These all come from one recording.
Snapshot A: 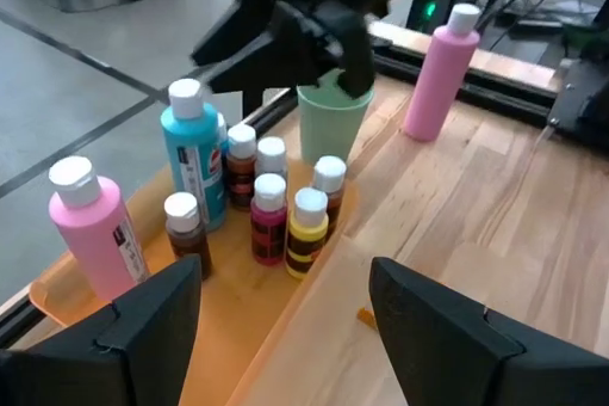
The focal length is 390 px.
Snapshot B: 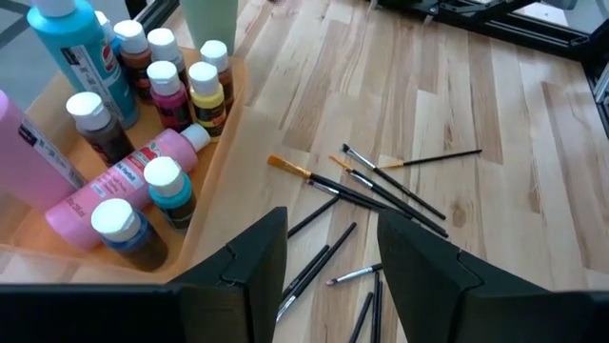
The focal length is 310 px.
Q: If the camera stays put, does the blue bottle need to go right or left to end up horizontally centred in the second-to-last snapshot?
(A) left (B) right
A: (B) right
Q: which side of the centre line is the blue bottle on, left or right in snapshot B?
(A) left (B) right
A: (A) left
